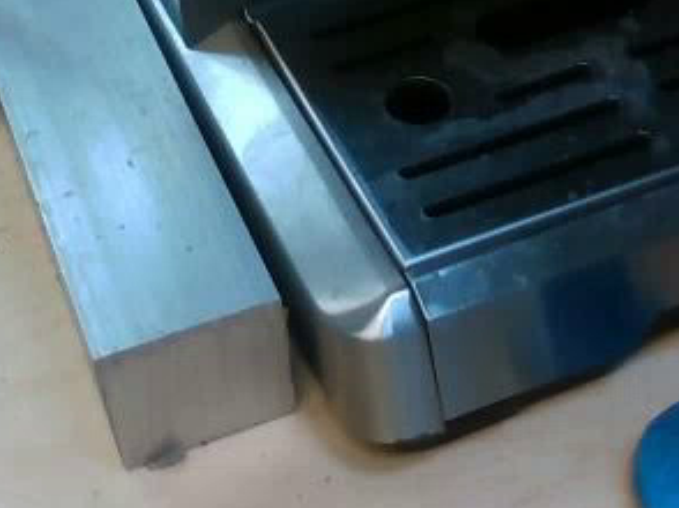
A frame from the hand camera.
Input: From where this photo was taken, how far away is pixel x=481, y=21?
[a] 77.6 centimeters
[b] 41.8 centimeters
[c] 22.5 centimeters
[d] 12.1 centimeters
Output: b
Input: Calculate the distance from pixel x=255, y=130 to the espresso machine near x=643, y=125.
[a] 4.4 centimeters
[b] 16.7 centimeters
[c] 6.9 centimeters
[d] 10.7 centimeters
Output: d
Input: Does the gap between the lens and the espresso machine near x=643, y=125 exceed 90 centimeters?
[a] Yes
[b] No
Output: b
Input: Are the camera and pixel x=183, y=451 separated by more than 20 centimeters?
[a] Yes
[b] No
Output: a
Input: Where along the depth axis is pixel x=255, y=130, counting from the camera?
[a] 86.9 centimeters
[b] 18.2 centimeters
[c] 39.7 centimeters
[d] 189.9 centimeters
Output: c
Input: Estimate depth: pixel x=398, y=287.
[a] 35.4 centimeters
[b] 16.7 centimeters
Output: a
